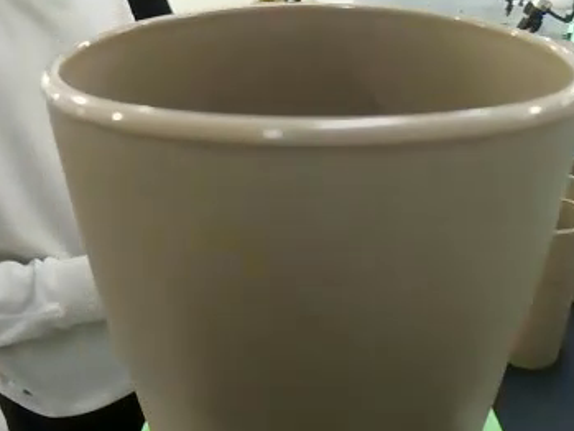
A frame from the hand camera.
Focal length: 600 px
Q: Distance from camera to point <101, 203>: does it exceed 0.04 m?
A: Yes.
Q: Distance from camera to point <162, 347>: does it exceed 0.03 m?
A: Yes.
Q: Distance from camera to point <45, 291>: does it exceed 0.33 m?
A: Yes.
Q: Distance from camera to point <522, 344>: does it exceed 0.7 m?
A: No.
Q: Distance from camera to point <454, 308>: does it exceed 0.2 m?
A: No.
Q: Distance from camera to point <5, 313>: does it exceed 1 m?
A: No.
